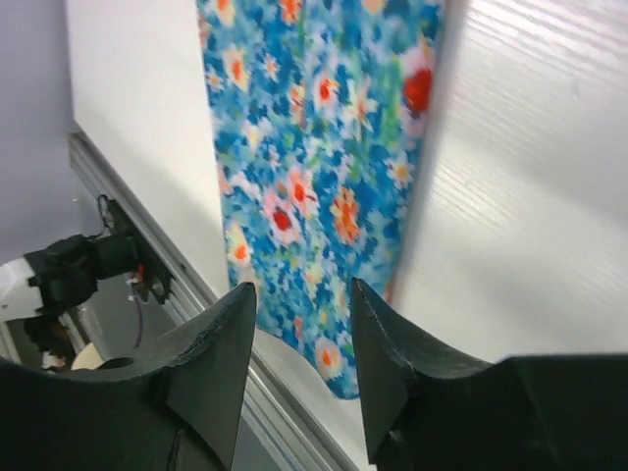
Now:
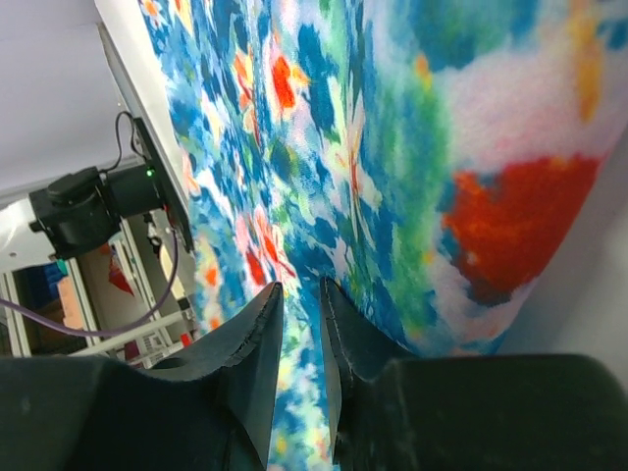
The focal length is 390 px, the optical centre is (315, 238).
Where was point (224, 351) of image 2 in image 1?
on the gripper
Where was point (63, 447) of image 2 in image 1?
on the gripper
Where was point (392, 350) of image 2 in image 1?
on the gripper
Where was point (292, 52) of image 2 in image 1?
[335, 94]
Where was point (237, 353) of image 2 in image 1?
on the gripper
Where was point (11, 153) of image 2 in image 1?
out of view
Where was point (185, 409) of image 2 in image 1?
on the gripper
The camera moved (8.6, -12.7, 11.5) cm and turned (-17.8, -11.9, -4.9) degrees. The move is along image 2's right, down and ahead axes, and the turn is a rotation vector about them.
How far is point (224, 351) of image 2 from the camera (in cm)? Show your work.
Same point in image 1: it moves with the camera, so can't triangulate
Depth ~ 8.1 cm
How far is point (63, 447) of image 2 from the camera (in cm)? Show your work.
Same point in image 1: it moves with the camera, so can't triangulate
Depth ~ 3.1 cm
